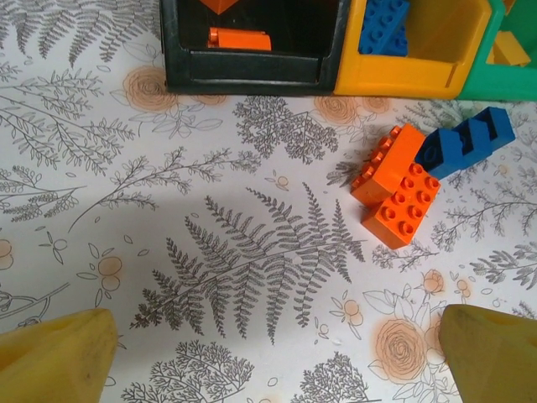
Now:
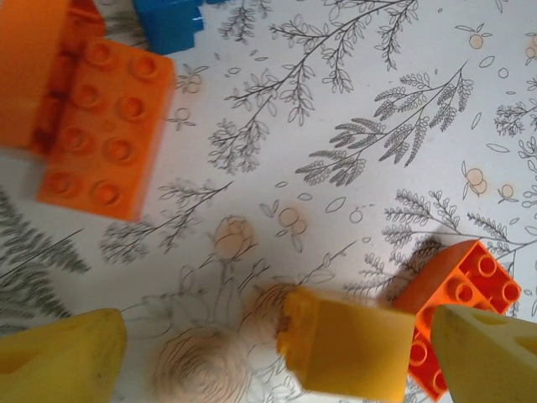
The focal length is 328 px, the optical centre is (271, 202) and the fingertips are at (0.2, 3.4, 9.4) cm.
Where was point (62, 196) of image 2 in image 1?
[388, 219]
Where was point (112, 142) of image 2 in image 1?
[413, 207]
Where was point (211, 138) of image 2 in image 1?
[433, 227]
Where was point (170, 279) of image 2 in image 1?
[399, 286]
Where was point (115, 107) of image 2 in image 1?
[417, 193]
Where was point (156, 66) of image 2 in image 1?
[437, 185]
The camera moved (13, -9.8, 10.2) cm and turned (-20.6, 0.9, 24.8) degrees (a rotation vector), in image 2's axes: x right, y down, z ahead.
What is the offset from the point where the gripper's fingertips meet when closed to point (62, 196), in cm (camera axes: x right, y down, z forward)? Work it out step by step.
In image 1: (388, 219)
Lens distortion: small
With the camera's turn undone = (388, 219) rotated by (20.6, -0.9, -24.8) degrees = (360, 47)
Disparity in x = 360 − 62 = 298 px
Pixels from centre = 360 − 271 = 89 px
Depth = (focal length × move right − pixels from centre × move ahead) / disparity = (328 × 13 − 89 × 10.2) / 298 = (4264 − 907.8) / 298 = 3356.2 / 298 = 11.3 cm
Right of the camera = (x − centre x) × depth / focal length = (62 − 271) × 11.3 / 328 = -7.2 cm
Down from the camera = (y − centre y) × depth / focal length = (196 − 202) × 11.3 / 328 = -0.2 cm
From the fingertips = (right, down, depth) − fingertips = (-7.2, -0.2, 11.3) − (0.2, 3.4, 9.4) = (-7.4, -3.6, 1.9) cm
If I closed now, would that point be between the fingertips? no
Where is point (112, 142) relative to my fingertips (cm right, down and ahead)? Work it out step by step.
In image 1: (413, 207)
Lens distortion: small
With the camera's turn undone = (413, 207) rotated by (20.6, -0.9, -24.8) degrees = (382, 22)
Disparity in x = 382 − 112 = 270 px
Pixels from centre = 382 − 271 = 111 px
Depth = (focal length × move right − pixels from centre × move ahead) / disparity = (328 × 13 − 111 × 10.2) / 270 = (4264 − 1132.2) / 270 = 3131.8 / 270 = 11.6 cm
Right of the camera = (x − centre x) × depth / focal length = (112 − 271) × 11.6 / 328 = -5.6 cm
Down from the camera = (y − centre y) × depth / focal length = (142 − 202) × 11.6 / 328 = -2.1 cm
From the fingertips = (right, down, depth) − fingertips = (-5.6, -2.1, 11.6) − (0.2, 3.4, 9.4) = (-5.8, -5.5, 2.2) cm
If I closed now, would that point be between the fingertips? no
